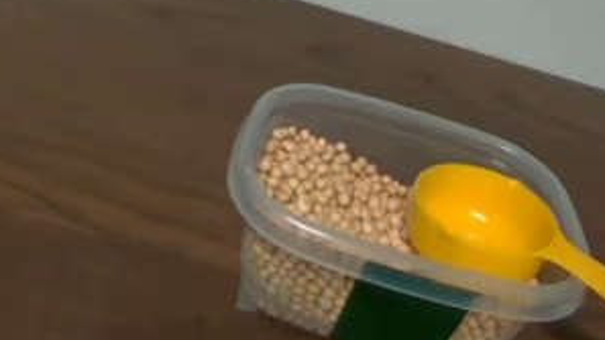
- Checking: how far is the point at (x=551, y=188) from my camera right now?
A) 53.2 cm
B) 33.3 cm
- B
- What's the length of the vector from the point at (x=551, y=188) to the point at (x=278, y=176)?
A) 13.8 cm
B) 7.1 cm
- A
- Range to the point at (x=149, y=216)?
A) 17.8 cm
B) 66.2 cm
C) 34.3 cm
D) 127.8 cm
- C
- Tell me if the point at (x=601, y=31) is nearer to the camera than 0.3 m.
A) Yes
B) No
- B
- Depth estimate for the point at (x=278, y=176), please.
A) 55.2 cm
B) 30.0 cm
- B
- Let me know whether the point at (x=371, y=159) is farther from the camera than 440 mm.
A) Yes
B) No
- B
